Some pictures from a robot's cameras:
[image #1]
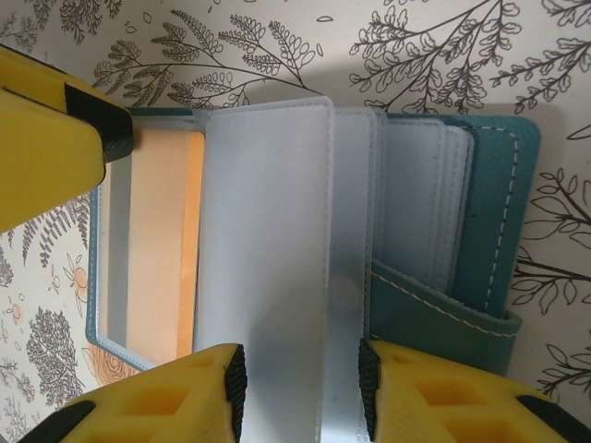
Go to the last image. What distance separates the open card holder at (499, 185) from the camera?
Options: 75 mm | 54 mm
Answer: 75 mm
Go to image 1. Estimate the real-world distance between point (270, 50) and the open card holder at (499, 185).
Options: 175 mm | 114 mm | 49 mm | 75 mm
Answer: 75 mm
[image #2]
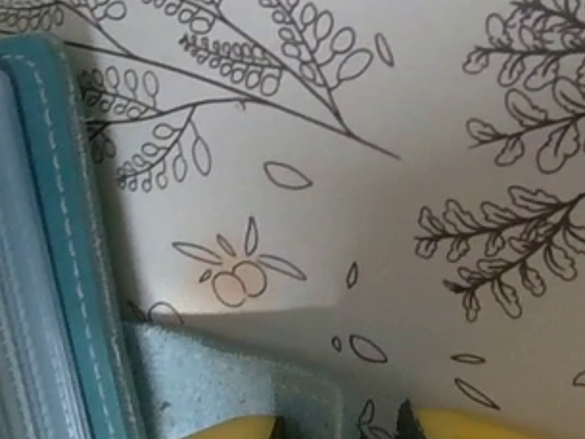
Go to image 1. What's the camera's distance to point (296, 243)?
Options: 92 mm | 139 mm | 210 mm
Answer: 92 mm
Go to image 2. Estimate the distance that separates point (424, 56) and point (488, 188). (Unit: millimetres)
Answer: 16 mm.
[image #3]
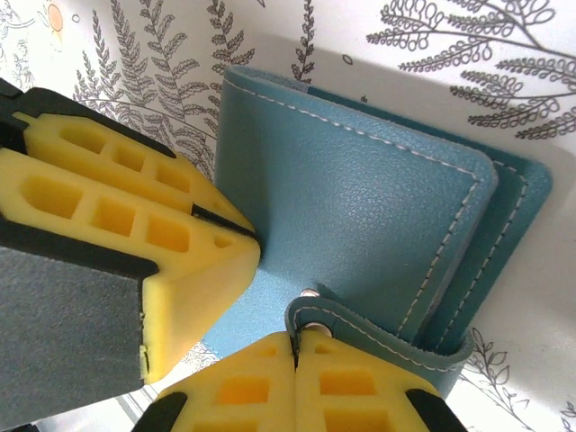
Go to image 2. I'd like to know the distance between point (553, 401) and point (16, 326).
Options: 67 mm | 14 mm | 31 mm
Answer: 67 mm
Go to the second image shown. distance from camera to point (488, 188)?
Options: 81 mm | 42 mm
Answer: 81 mm
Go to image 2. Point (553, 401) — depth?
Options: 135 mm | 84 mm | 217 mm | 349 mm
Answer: 84 mm
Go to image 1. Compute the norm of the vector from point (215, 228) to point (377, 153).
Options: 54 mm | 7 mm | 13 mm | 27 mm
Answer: 54 mm
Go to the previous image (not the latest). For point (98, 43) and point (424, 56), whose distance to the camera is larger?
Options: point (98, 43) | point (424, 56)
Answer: point (98, 43)
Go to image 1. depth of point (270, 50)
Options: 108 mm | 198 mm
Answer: 108 mm
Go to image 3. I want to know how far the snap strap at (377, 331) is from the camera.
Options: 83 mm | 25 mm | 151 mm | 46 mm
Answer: 83 mm
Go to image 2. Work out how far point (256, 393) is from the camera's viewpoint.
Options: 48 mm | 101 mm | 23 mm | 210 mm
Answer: 101 mm
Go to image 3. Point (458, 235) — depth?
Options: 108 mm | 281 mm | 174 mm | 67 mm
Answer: 67 mm
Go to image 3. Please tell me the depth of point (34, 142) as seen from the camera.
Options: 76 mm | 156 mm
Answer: 76 mm
